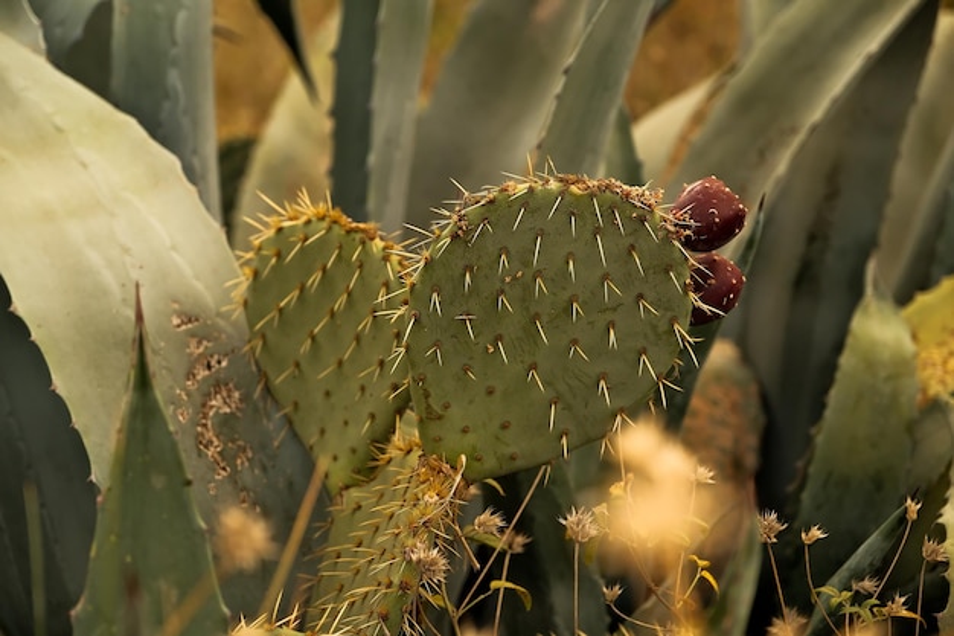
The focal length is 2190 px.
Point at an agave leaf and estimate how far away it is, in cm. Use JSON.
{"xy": [860, 435], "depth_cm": 149.3}
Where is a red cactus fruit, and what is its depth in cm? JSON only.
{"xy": [707, 214], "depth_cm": 120.5}
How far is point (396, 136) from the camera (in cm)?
168.6
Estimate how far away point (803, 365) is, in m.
1.768
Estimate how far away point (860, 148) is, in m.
1.770
